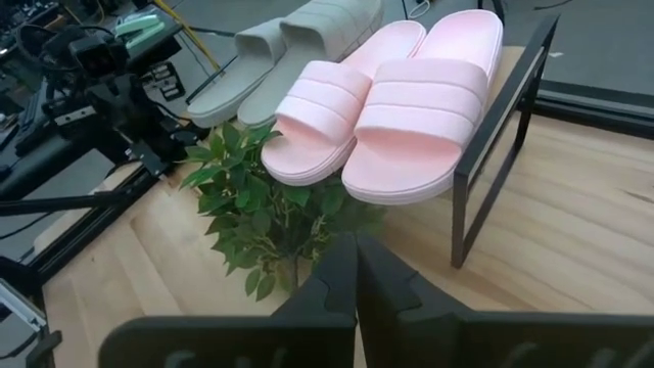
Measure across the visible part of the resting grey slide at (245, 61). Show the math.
Actual size ≈ 19.3 cm
Edges: (196, 124), (280, 18)
Size in the image = √((280 − 196)² + (124 − 18)²) = 135 px
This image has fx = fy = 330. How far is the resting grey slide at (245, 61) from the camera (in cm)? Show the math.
Depth = focal length × actual size / size in the image = 330 × 19.3 / 135 = 47.2 cm
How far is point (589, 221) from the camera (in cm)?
35.1
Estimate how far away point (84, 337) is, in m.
0.52
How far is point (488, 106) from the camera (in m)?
0.28
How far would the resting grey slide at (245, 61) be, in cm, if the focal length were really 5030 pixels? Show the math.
Depth = focal length × actual size / size in the image = 5030 × 19.3 / 135 = 719.1 cm
